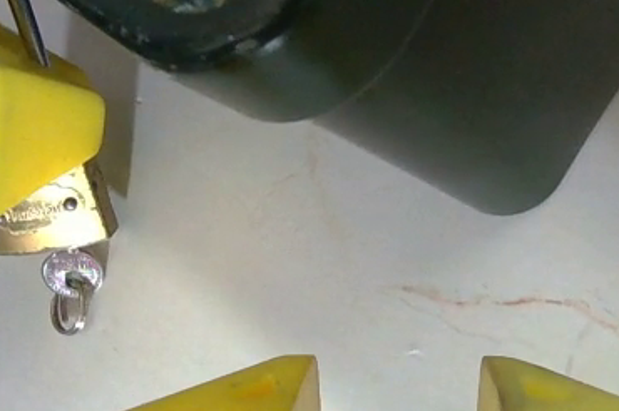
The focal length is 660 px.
**Question:** Would you say the padlock located at (51, 213) is less than 5.3 cm from the gripper's fingertips? Answer yes or no.
**Answer:** No

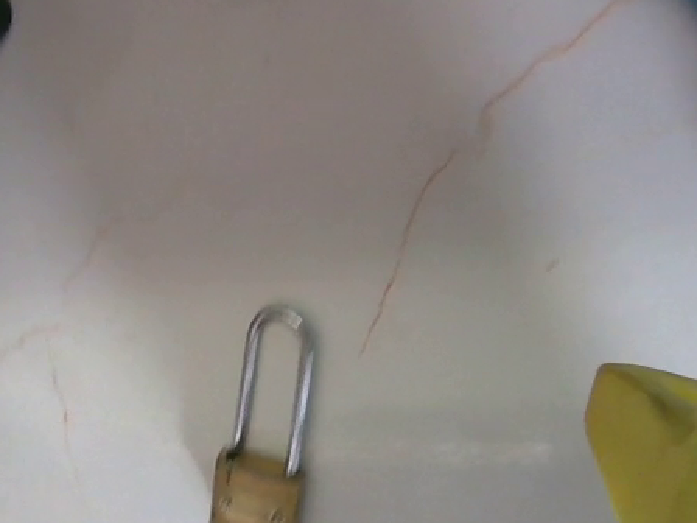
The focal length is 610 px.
**Question:** Would you say the padlock located at (255, 497) is less than 23 cm from the gripper's fingertips? Answer yes or no.
**Answer:** Yes

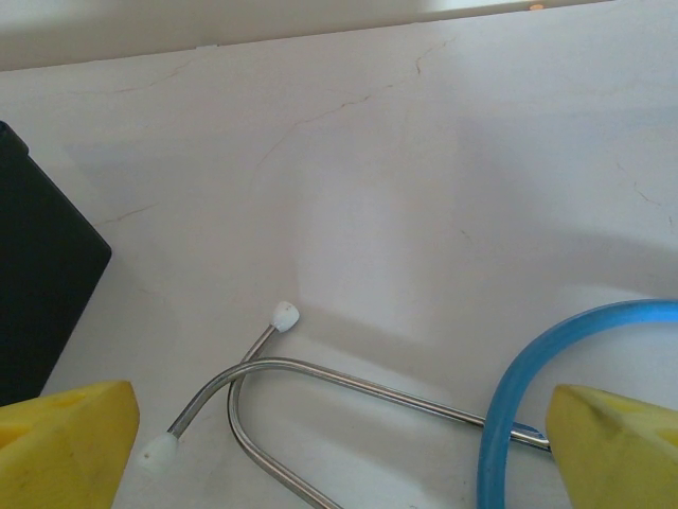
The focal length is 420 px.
**Question:** Would you say the stethoscope located at (319, 371) is less than 4.1 cm from the gripper's fingertips? Answer yes or no.
**Answer:** No

